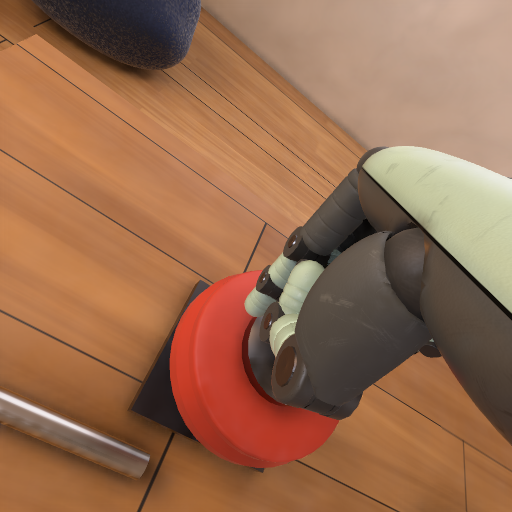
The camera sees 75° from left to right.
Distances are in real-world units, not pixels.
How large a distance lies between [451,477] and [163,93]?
59.64 inches

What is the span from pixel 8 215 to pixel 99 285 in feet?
0.262

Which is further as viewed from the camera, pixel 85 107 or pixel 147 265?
pixel 85 107

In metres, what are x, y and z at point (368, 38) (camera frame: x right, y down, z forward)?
(0.566, -1.095, 1.661)

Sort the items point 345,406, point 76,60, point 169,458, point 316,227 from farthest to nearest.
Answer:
point 76,60 → point 169,458 → point 316,227 → point 345,406

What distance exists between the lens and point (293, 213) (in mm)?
1515

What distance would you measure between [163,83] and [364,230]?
5.033 feet

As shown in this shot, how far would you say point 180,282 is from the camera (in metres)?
0.286

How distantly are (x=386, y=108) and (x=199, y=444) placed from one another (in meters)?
2.068

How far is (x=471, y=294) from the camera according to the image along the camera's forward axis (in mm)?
55

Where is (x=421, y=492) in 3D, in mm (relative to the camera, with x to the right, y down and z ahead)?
(165, 236, 329)

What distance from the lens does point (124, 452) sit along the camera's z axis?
20.5cm

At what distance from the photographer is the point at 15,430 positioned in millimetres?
195

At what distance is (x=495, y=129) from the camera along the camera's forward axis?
1.784 meters

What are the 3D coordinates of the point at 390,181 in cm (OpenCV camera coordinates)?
(3.7, -2.1, 9.1)

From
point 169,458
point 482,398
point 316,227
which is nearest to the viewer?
point 482,398

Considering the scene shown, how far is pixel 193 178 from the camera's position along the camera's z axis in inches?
13.33

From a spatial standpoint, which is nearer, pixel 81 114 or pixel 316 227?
pixel 316 227

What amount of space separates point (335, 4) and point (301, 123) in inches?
21.80

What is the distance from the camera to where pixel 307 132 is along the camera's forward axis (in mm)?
1842

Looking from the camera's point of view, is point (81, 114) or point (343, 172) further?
point (343, 172)

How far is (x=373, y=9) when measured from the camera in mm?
1569

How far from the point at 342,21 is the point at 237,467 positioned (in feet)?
6.480
